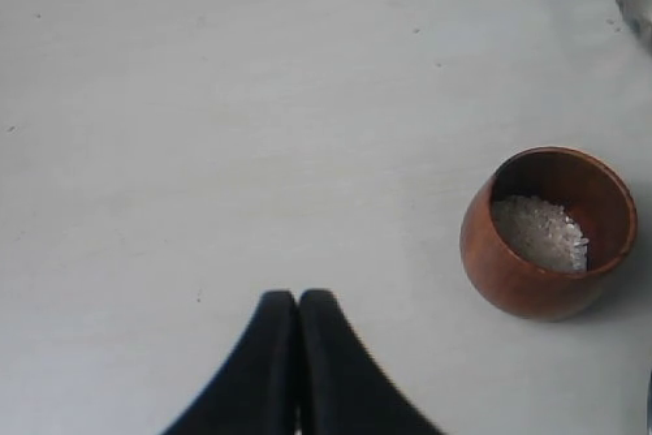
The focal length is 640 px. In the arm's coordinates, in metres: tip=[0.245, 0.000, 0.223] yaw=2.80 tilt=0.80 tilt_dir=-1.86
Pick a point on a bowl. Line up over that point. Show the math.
Bowl: pixel (568, 177)
Spot straight below the gripper: (316, 425)
Gap right in the picture ~ 0.131 m
Gap up in the picture ~ 0.113 m
Picture right, in the arm's axes = (cos(yaw), sin(yaw)) = (cos(2.80), sin(2.80)) = (-0.942, 0.335)
Picture up, in the arm's axes = (-sin(yaw), cos(yaw)) = (-0.335, -0.942)
Move = gap right * picture right + gap up * picture up = 0.131 * (-0.942, 0.335) + 0.113 * (-0.335, -0.942) = (-0.161, -0.063) m
New position = tip + move = (0.245, 0.000) + (-0.161, -0.063) = (0.084, -0.063) m
Length of the move = sqrt((-0.161)**2 + (-0.063)**2) = 0.173 m
Lined up before moving (within 0.02 m)? 0.173 >= 0.02, so no
